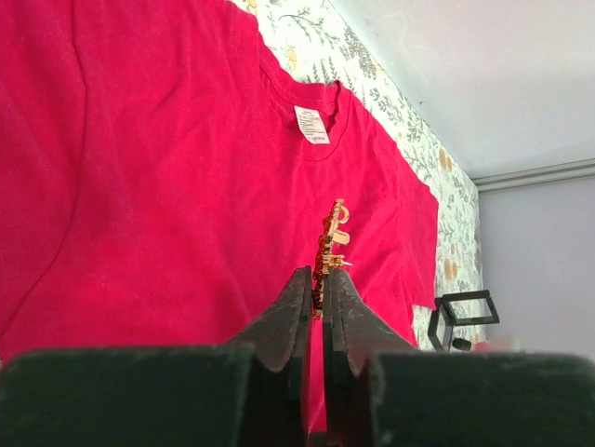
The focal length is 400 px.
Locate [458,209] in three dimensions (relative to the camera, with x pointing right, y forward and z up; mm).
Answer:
(315, 758, 26)

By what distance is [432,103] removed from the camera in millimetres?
638

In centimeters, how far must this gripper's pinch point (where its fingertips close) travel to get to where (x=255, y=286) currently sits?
14.8

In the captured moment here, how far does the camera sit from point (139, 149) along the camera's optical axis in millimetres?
232

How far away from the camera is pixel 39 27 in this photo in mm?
198

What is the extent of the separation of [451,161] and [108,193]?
2.226ft

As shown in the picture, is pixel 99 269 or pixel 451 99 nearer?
pixel 99 269

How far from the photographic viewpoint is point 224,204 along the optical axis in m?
0.277

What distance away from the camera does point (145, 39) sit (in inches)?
9.62

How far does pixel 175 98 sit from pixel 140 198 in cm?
7.1

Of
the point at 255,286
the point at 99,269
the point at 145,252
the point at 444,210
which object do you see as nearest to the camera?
the point at 99,269

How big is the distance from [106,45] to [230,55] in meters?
0.097

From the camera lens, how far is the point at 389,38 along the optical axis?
1.679 feet

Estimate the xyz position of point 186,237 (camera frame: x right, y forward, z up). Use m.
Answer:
(-0.067, 0.248, -0.009)

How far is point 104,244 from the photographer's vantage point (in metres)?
0.209

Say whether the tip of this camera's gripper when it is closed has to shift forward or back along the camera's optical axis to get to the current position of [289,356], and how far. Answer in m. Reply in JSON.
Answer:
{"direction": "back", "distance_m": 0.080}

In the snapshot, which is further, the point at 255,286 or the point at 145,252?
the point at 255,286

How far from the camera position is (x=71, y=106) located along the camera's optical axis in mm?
204

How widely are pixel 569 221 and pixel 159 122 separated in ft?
2.811

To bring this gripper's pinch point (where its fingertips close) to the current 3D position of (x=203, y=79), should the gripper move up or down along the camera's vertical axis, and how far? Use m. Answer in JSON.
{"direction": "up", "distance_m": 0.117}

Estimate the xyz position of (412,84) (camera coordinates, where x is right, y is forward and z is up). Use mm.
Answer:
(174, 594, 210)

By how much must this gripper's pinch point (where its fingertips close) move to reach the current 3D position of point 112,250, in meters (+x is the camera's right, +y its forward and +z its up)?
(-0.104, 0.062, 0.006)

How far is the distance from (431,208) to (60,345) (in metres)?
0.550

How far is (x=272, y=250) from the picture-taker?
309 millimetres

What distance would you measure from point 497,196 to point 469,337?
1.195 feet

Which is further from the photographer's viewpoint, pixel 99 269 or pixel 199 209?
pixel 199 209

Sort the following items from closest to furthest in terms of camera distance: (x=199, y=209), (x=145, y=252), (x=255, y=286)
(x=145, y=252) < (x=199, y=209) < (x=255, y=286)
